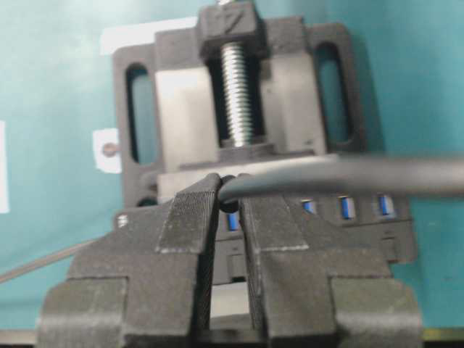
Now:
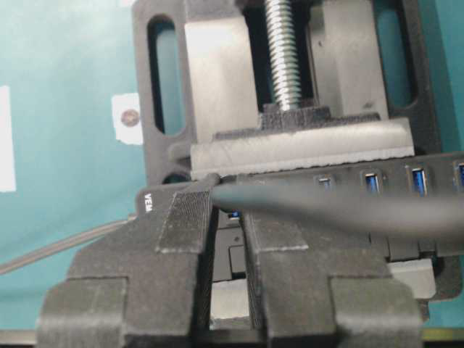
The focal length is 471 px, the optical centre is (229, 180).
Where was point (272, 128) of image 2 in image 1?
[227, 161]
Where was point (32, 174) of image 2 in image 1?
[21, 198]
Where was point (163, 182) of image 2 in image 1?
[137, 205]
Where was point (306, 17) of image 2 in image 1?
[256, 69]
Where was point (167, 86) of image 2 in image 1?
[142, 123]
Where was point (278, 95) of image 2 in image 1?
[231, 133]
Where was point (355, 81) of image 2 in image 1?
[298, 122]
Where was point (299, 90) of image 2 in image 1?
[251, 129]
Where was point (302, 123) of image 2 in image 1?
[253, 157]
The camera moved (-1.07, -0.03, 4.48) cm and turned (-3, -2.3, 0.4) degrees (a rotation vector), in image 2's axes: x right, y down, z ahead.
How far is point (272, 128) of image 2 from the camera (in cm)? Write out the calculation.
Match in image 1: (227, 161)
Lens distortion: small
With the camera's turn undone = (227, 161) rotated by (3, 2.3, -0.4) degrees = (246, 136)
Parallax in x = 246 - 272 = -26 px
Pixels from centre = 246 - 229 = 17 px
Depth = (focal length × move right - pixels from centre × move ahead) / parallax = (471 × (-1.07) - 17 × 4.48) / (-26) = (-503.97 - 76.16) / (-26) = -580.13 / (-26) = 22.3 cm
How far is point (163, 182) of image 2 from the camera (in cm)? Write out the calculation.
Match in image 1: (137, 205)
Lens distortion: small
With the camera's turn undone = (137, 205) rotated by (3, 2.3, -0.4) degrees = (157, 181)
Parallax in x = 157 - 163 = -6 px, too small to triangulate
Estimated depth ≈ 26.0 cm
